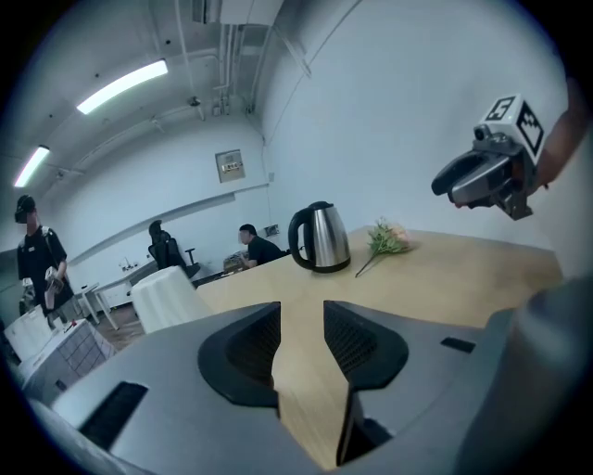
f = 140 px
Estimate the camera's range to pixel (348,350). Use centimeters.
7.0 centimeters.

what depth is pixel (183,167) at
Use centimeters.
189.2 centimeters.

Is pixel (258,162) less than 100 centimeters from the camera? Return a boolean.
False

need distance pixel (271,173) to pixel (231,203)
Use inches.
35.3 inches.

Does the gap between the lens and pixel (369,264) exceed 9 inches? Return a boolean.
True

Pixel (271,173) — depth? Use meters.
2.392 meters.

